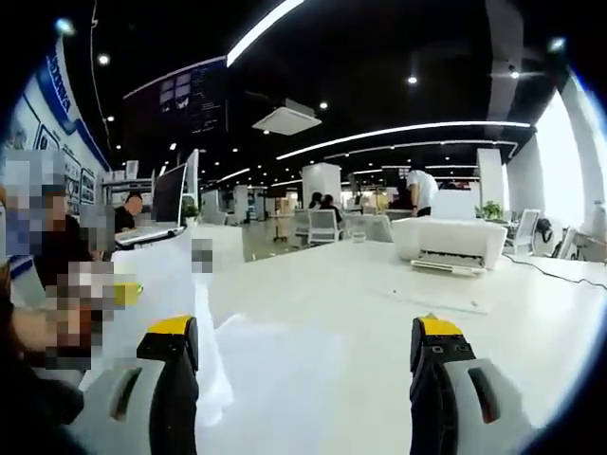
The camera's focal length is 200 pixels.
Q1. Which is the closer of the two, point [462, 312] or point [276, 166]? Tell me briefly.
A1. Closer: point [462, 312]

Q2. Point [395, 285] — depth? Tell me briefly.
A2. Close to 44.9 cm.

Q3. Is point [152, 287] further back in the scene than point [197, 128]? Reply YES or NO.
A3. NO

